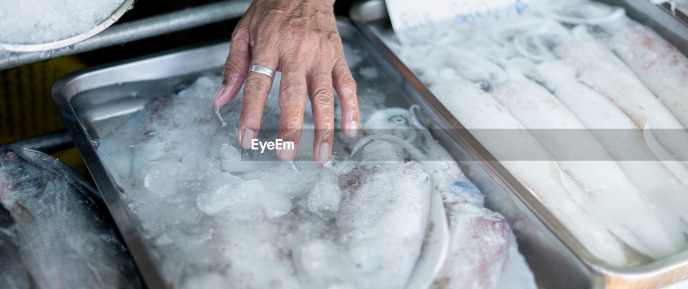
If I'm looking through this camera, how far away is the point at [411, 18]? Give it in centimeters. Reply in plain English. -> From the lens, the point at [411, 18] is about 60.9cm away.
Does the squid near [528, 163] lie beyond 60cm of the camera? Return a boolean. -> False
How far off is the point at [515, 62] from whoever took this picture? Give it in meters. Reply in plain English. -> The z-distance from the camera to the point at [515, 62] is 0.589m.
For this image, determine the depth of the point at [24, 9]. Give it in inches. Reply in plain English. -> The point at [24, 9] sits 15.3in from the camera.
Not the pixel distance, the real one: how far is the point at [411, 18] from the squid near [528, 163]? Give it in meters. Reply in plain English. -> The actual distance between the point at [411, 18] and the squid near [528, 163] is close to 0.223m.
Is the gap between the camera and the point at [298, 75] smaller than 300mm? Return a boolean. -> False
